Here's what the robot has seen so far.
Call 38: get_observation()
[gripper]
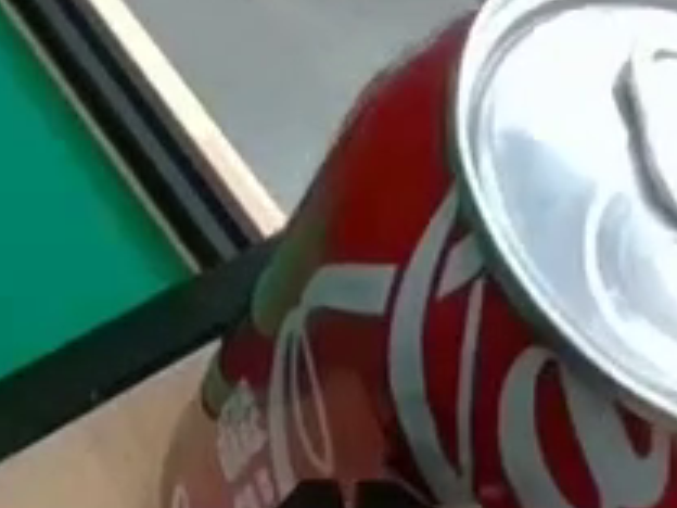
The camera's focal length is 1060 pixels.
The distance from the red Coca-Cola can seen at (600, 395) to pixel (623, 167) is 0.023 metres.
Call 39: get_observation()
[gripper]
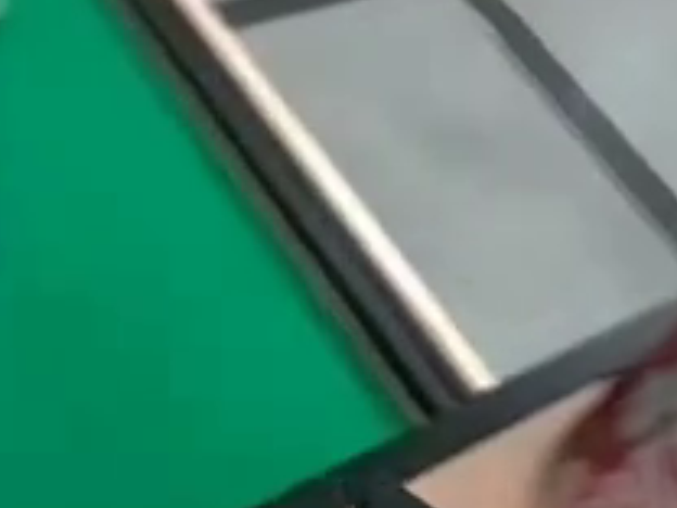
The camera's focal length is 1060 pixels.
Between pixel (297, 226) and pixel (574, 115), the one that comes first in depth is pixel (297, 226).
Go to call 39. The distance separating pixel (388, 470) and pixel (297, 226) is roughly 0.268 metres.
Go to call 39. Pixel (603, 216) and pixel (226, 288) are 1.352 metres apart.
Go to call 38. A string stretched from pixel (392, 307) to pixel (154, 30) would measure 1.443 metres.
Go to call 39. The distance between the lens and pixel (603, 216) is 1.738 metres.
